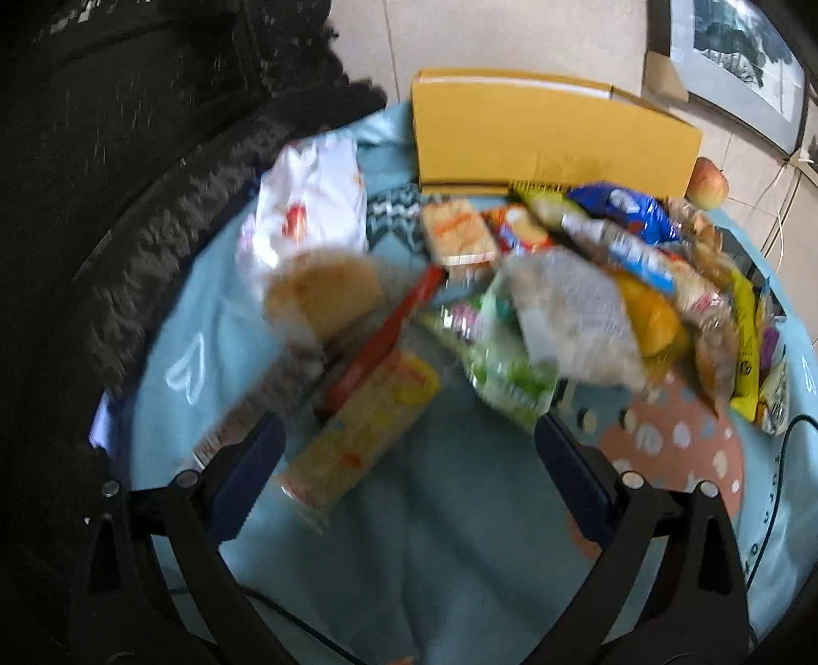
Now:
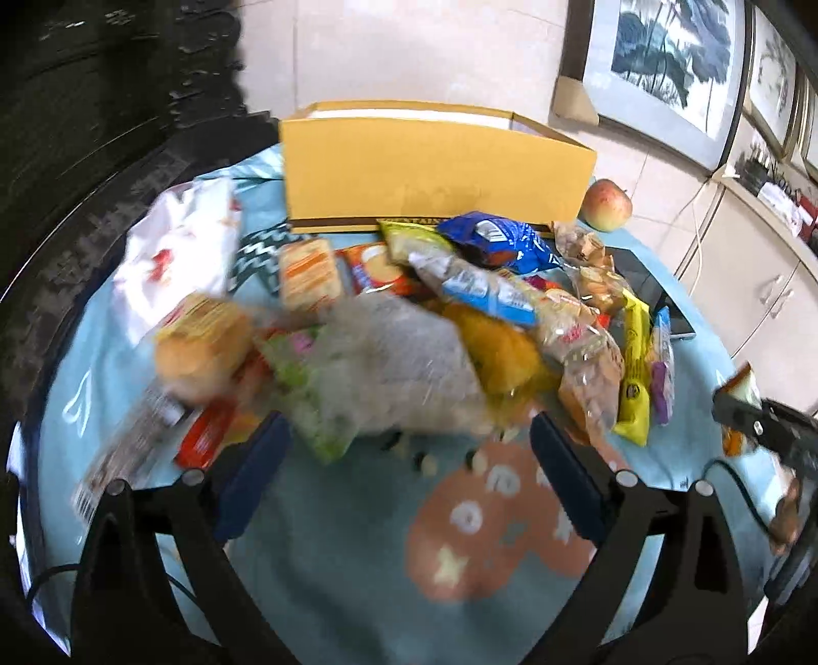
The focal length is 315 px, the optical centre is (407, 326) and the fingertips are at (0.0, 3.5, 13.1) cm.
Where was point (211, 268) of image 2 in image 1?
[347, 225]
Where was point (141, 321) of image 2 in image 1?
[270, 278]
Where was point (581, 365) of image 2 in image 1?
[712, 332]
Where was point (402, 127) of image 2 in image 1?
[521, 95]
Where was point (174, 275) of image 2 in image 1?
[307, 231]
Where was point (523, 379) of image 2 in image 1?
[668, 342]
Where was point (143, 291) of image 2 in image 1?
[273, 247]
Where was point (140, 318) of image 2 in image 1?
[270, 274]
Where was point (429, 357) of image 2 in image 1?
[610, 311]
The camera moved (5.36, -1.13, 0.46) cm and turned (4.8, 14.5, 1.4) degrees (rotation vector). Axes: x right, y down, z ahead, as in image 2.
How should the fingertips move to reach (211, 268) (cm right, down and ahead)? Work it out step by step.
Match in image 1: (347, 225)
Lens distortion: too large to triangulate
Depth ≈ 21.9 cm
Right of the camera ≈ -16.0 cm
Down from the camera ≈ -4.8 cm
Offset = (right, down, depth) - fingertips = (-16.0, -4.8, 21.9) - (0.0, 3.5, 13.1) = (-16.0, -8.3, 8.8) cm
Between the fingers? no
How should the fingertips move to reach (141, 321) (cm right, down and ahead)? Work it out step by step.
Match in image 1: (270, 278)
Lens distortion: too large to triangulate
Depth ≈ 17.3 cm
Right of the camera ≈ -19.9 cm
Down from the camera ≈ -0.4 cm
Offset = (right, down, depth) - fingertips = (-19.9, -0.4, 17.3) - (0.0, 3.5, 13.1) = (-19.9, -3.9, 4.2) cm
Between the fingers? no
